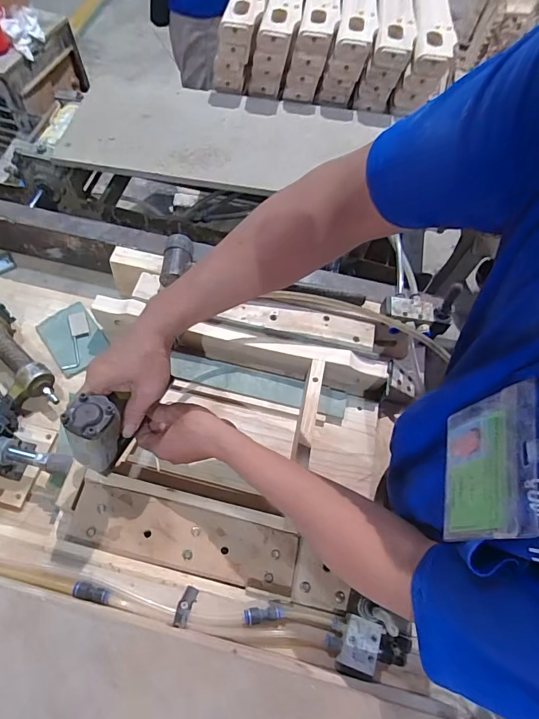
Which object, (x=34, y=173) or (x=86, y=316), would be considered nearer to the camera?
(x=86, y=316)

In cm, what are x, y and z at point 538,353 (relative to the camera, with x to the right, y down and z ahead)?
(16.4, 0.1, 26.7)

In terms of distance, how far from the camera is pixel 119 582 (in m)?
0.394

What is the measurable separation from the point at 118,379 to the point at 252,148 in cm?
60.9

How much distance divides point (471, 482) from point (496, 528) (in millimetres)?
42

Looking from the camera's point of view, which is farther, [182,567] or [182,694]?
[182,567]

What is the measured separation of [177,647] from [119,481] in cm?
22.2

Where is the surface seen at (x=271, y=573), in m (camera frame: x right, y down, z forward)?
(0.001, 0.261, 0.437)

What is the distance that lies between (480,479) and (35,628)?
15.58 inches

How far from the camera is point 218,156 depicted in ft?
2.610

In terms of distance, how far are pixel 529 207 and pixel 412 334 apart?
349mm

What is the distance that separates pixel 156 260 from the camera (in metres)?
0.685

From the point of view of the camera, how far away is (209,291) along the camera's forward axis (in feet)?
1.359

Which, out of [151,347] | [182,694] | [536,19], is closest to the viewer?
[182,694]

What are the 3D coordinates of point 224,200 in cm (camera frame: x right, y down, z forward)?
(-11.0, -33.5, 92.0)

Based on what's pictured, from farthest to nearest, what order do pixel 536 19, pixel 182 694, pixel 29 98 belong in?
1. pixel 536 19
2. pixel 29 98
3. pixel 182 694

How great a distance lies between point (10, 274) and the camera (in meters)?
0.725

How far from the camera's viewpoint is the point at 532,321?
28.5cm

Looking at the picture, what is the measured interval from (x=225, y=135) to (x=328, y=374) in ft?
1.700

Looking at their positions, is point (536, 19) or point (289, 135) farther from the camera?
point (536, 19)

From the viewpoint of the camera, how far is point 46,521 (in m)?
0.490

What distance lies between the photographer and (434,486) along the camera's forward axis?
1.071 feet

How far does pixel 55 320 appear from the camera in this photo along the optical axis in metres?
0.678
